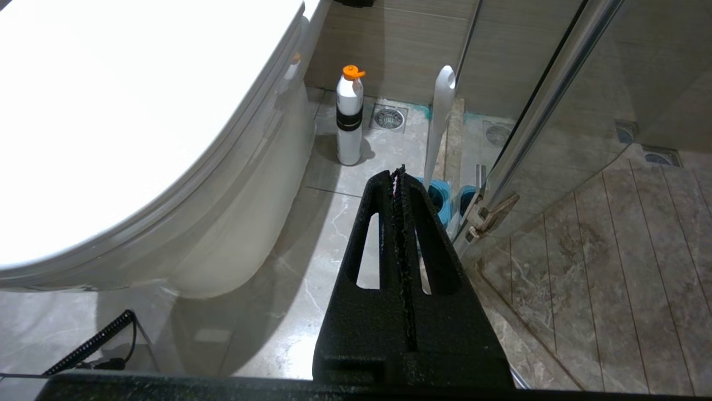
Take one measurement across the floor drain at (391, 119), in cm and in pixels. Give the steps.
Real size ≈ 8.1 cm
Opposite edges: (374, 115), (403, 122)
Apparent size = √((403 - 374)² + (122 - 115)²) = 30 px
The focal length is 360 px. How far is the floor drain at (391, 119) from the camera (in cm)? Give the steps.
Depth = focal length × real size / apparent size = 360 × 8.1 / 30 = 97.2 cm
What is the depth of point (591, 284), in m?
0.716
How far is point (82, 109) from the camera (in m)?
0.395
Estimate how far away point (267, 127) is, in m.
0.492
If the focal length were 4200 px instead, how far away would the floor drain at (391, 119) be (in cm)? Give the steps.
Depth = focal length × real size / apparent size = 4200 × 8.1 / 30 = 1134.0 cm
